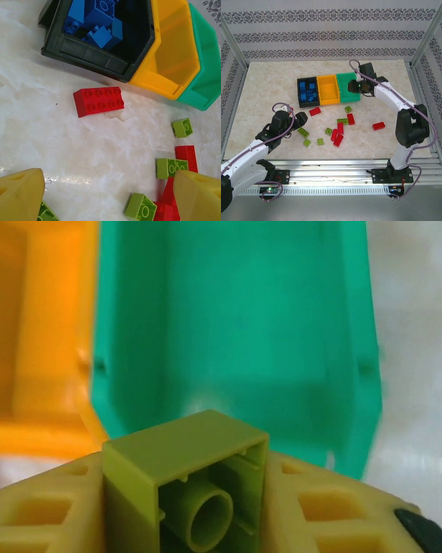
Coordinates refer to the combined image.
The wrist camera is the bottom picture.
### tool tip to the green bin at (x=356, y=275), distance please
[A] 105 mm
[B] 217 mm
[A] 105 mm

